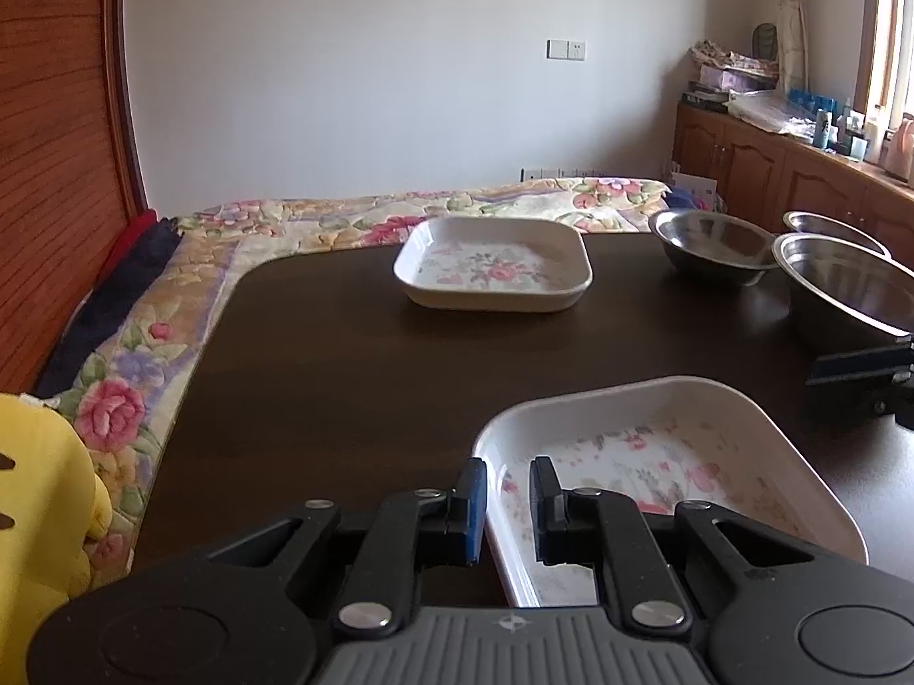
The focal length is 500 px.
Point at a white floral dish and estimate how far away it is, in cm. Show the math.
Location: (470, 264)
Endpoints: (395, 261), (590, 267)
Span in the image = sqrt((590 - 395)**2 + (267 - 261)**2) = 195 px
Real span ~ 15.2 cm
Distance = focal length * real span / span in the image = 500 * 15.2 / 195 = 39.0 cm
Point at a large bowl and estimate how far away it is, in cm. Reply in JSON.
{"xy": [800, 222], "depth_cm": 48.2}
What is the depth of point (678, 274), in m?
0.420
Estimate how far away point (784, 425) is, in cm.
26.4
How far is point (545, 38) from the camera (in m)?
1.773
